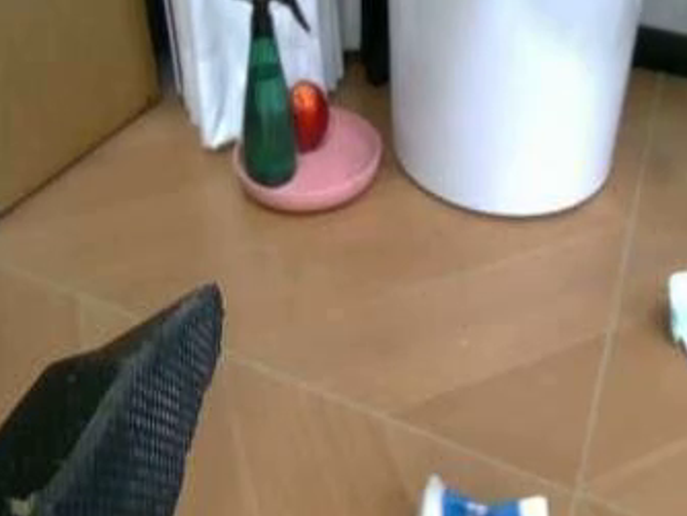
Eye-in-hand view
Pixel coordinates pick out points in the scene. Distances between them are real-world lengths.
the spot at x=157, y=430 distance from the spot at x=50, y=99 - 0.982 m
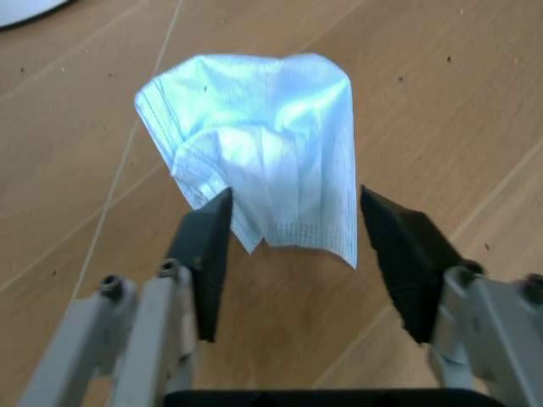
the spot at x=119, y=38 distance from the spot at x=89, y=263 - 0.151 m
